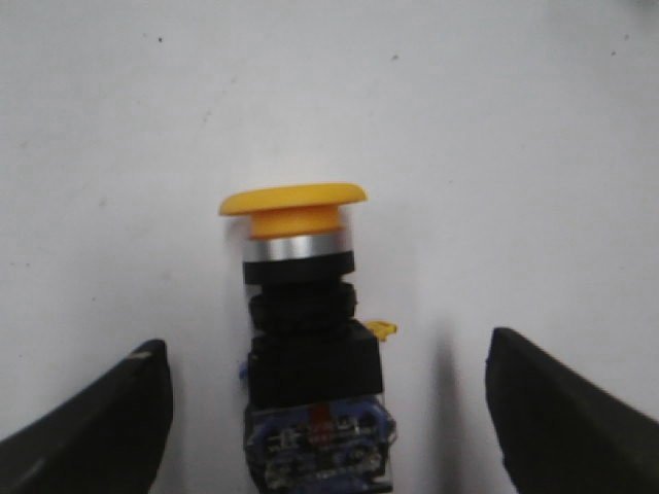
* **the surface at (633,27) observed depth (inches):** 7
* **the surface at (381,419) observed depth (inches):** 5
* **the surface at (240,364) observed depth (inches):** 6
